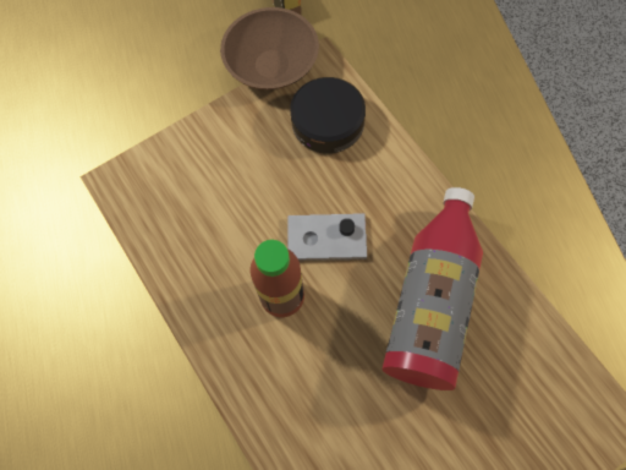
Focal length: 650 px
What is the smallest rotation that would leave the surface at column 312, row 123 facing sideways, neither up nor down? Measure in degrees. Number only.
90

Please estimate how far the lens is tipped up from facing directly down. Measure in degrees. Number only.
22

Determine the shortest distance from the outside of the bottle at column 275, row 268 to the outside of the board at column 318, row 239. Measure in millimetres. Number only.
15

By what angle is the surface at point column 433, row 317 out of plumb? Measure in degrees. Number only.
88

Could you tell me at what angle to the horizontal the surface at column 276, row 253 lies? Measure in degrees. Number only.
0

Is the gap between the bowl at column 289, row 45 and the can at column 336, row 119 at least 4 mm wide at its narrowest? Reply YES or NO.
YES

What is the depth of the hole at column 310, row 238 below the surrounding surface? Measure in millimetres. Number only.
6

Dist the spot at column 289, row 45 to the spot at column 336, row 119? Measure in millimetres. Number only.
136

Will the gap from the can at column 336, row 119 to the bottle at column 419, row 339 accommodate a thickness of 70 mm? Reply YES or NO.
YES

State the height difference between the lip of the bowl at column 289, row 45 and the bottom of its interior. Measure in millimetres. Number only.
33

